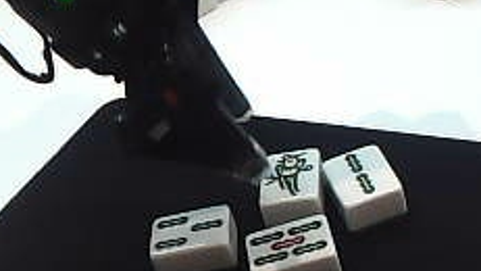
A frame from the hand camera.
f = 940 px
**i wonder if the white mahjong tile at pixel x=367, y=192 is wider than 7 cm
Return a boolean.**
false

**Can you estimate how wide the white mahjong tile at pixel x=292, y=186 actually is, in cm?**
3.4 cm

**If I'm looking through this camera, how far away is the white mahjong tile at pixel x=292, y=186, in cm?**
50.6 cm

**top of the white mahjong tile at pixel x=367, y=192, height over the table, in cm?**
2.6 cm

